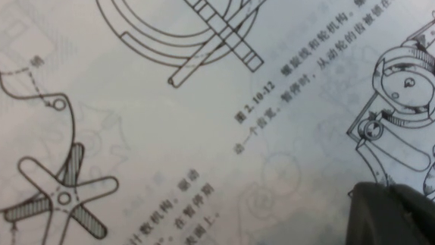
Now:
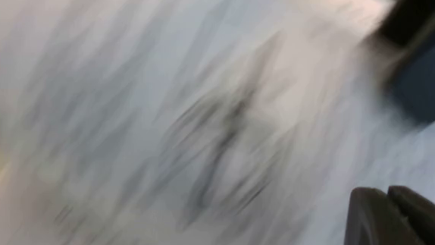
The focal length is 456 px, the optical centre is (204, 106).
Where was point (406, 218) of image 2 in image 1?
on the gripper
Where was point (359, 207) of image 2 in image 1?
on the gripper
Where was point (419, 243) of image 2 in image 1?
on the gripper
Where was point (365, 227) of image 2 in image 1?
on the gripper
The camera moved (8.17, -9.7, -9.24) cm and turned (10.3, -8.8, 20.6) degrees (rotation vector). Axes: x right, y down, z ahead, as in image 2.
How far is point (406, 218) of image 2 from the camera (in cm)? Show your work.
In image 1: it moves with the camera, so can't triangulate
Depth ≈ 9.6 cm
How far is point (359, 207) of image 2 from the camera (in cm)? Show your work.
In image 1: it moves with the camera, so can't triangulate
Depth ≈ 10.1 cm
